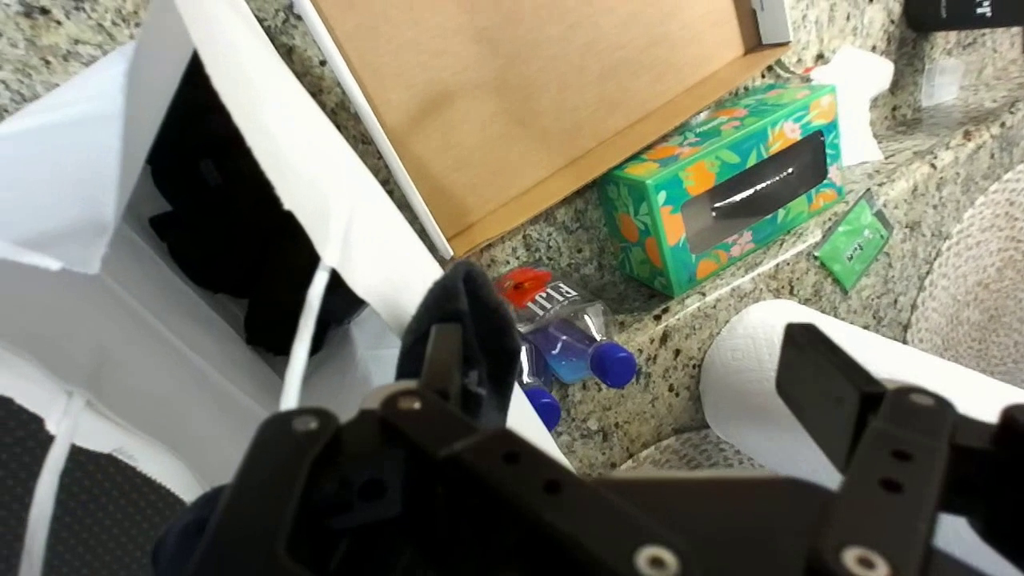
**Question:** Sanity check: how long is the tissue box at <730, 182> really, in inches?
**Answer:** Around 9.3 inches long.

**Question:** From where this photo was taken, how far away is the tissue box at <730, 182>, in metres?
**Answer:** The camera is 0.531 metres from the tissue box at <730, 182>.

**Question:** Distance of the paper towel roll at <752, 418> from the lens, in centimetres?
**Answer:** Depth: 50.9 centimetres.

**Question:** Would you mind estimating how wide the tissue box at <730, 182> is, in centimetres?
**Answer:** Roughly 13.9 centimetres.

